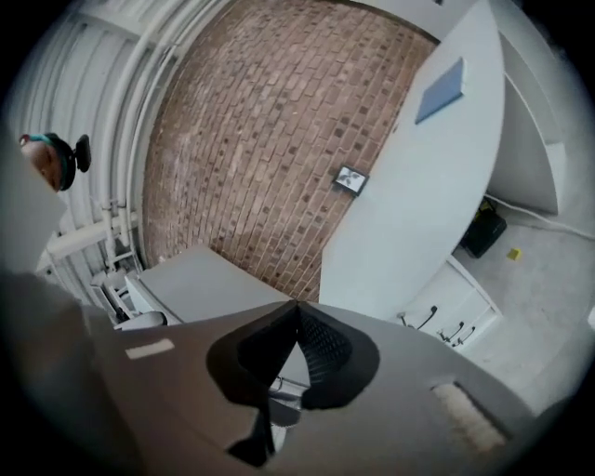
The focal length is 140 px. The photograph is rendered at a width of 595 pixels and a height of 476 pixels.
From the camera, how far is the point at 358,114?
0.54 m

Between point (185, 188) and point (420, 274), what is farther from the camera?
point (185, 188)

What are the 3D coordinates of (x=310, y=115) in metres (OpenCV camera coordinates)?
(0.064, -0.591, 0.579)

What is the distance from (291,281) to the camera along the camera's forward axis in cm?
90.8

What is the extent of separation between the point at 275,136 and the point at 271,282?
902 mm

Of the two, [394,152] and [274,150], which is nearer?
[394,152]

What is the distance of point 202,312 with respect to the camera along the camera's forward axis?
500 mm

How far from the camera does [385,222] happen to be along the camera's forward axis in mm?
305

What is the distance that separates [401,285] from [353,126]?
2.381 feet

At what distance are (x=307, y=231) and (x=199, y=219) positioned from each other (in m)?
0.78

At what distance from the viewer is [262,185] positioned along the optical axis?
2.423 ft

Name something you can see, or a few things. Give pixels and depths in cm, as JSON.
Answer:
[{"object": "desk", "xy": [418, 186], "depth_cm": 22.3}]

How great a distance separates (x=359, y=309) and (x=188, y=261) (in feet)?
2.87

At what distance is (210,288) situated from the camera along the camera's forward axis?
63.0 cm

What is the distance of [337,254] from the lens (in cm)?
52.6

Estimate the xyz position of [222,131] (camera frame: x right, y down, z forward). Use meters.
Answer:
(-0.449, -0.609, 0.667)

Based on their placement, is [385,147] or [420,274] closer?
[420,274]

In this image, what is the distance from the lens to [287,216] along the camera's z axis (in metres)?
0.77
